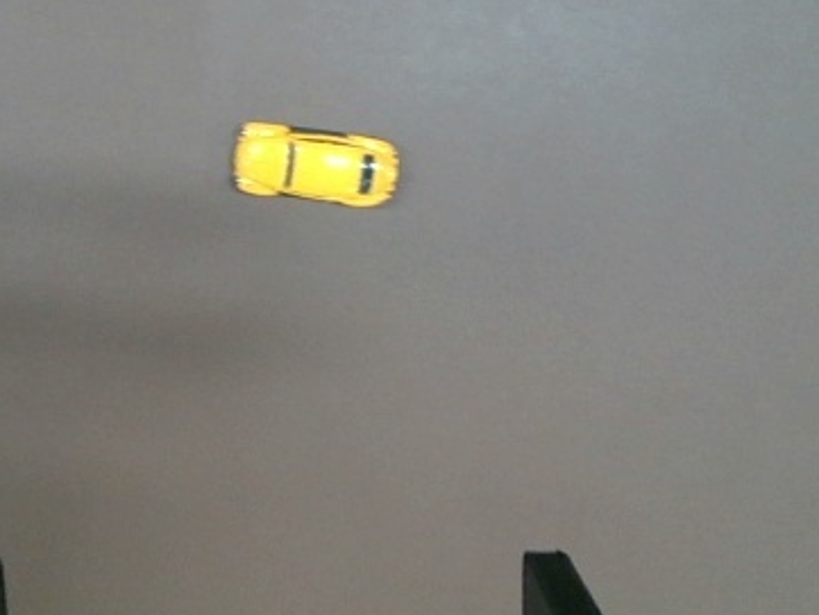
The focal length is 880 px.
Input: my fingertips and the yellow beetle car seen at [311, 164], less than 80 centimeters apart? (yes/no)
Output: Yes
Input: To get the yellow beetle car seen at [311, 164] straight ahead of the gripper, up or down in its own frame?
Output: Up
